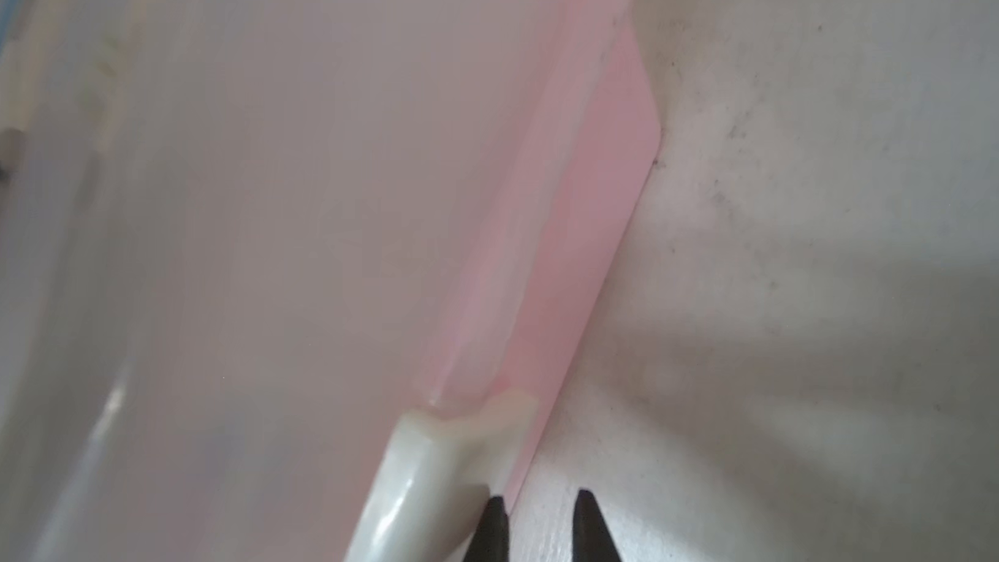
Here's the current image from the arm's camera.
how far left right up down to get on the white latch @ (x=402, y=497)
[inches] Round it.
left: 1 / up: 1
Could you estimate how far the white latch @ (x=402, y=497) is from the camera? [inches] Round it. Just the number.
3
